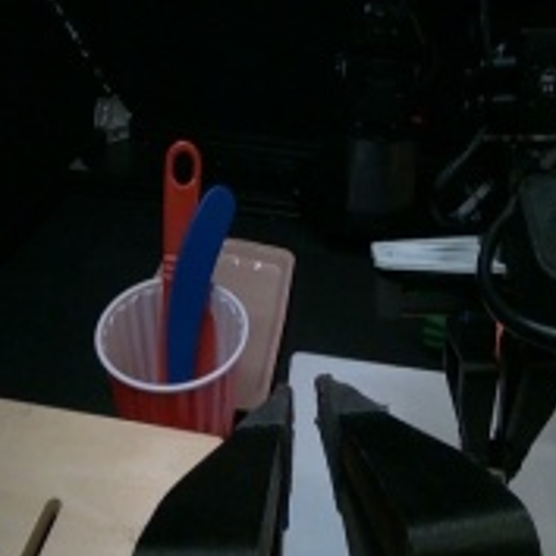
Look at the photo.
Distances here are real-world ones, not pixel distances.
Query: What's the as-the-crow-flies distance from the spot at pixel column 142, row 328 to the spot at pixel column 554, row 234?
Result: about 275 mm
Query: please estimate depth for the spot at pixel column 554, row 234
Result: about 190 mm
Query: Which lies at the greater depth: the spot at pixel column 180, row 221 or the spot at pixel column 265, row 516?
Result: the spot at pixel column 180, row 221
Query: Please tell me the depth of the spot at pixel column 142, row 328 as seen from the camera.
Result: about 364 mm
